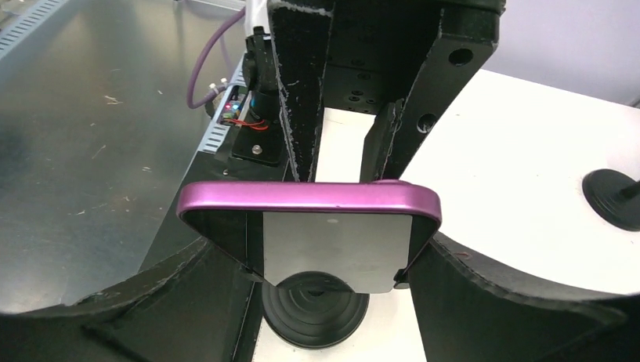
Find the real distance, not the image one, between point x=623, y=274 and the metal tray at x=77, y=150. Tell me briefly. Estimated: 771 mm.
What's the distance to point x=254, y=295 from the camera position? Answer in a sentence. It's 378 mm away.
is point x=623, y=274 further away than 800 mm from cam
Write 1 for yes and 0 for no. 0
Between point x=267, y=77 and point x=490, y=144, which is nearer the lens? Tell me briefly. Point x=267, y=77.
What's the extra depth of point x=210, y=38 beyond the metal tray at x=77, y=150? Answer in a sentence. Point x=210, y=38 is 175 mm farther back.
For this image, determine the depth of point x=241, y=122. Tell me briefly. Roughly 505 mm.
